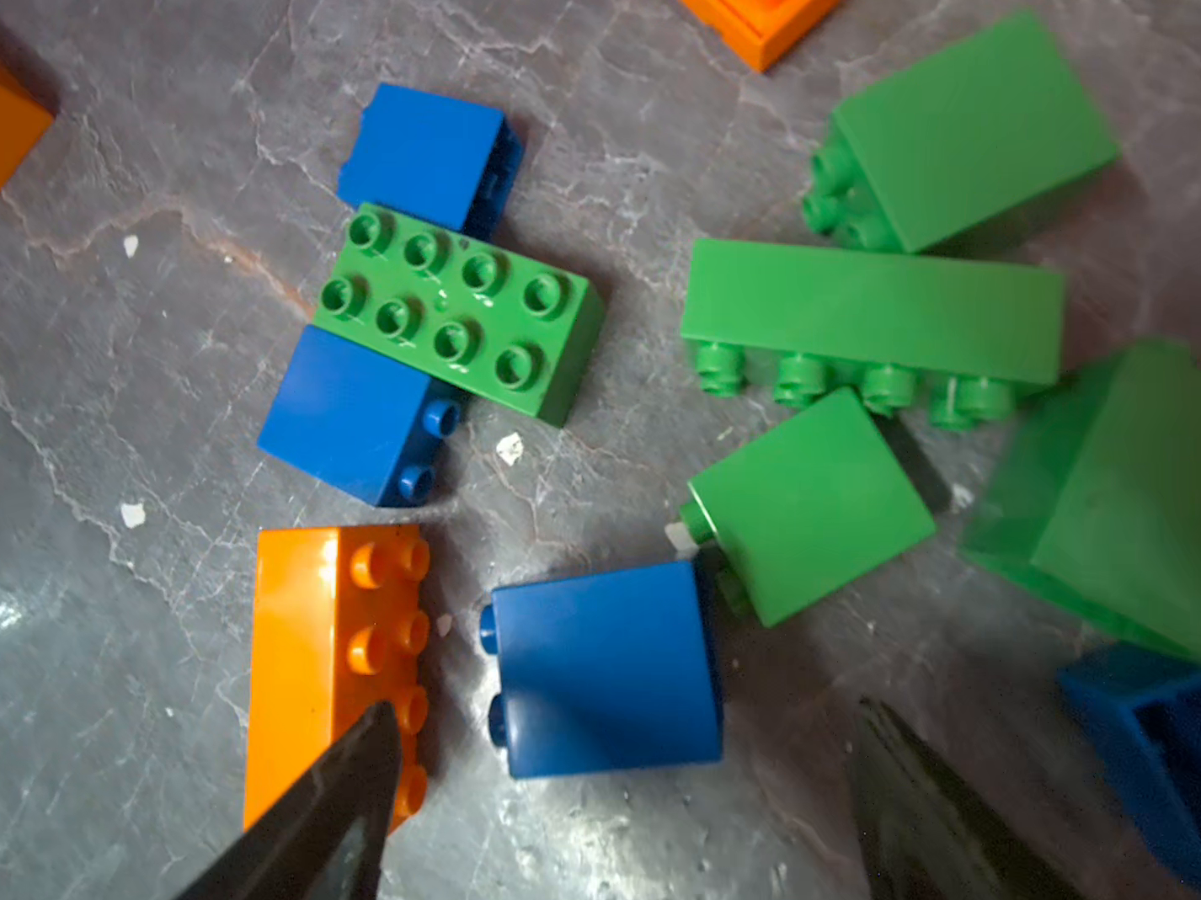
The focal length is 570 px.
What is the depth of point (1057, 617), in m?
0.116
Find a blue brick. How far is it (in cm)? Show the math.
Pixel: (363, 417)
Endpoints: (281, 387), (435, 455)
Size in the image = sqrt((435 - 281)^2 + (455 - 387)^2) = 168 px
Physical size: about 4.1 cm
Depth = focal length * physical size / size in the image = 570 * 4.1 / 168 = 13.9 cm
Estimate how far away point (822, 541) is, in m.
0.112
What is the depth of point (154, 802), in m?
0.149
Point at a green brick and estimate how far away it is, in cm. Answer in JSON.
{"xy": [458, 308], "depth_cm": 13.2}
